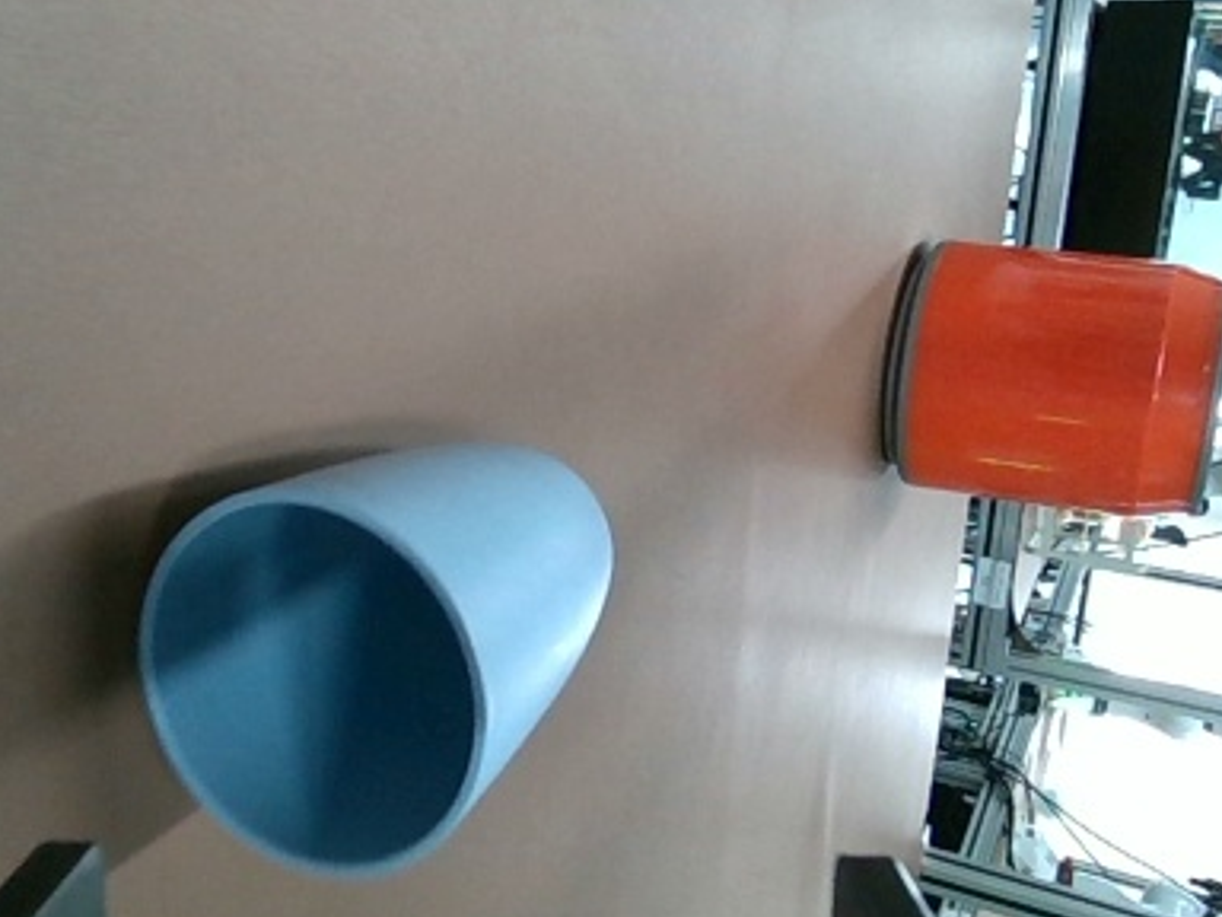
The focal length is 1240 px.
Input: If you ran a tape measure from the lens to each object, which of the orange can near 1051,377 or the light-blue cup near 364,625 would give the smaller reading?
Output: the light-blue cup
Input: If a photographer sorted just the light-blue cup near 364,625 and the orange can near 1051,377 into near and far layers, would the light-blue cup near 364,625 go in the background or the foreground?
Output: the foreground
Input: Suppose the light-blue cup near 364,625 gets bumped rightward in the photo. Does that move it toward the centre?
Output: yes
Input: Suppose the orange can near 1051,377 is dragged straight away from the light-blue cup near 364,625. Which way does it move in the camera's view, left or right?
Output: right
Input: With a close-up lens at one fixed working distance, which of the light-blue cup near 364,625 or the orange can near 1051,377 would take less scanning to image completely?
Output: the light-blue cup
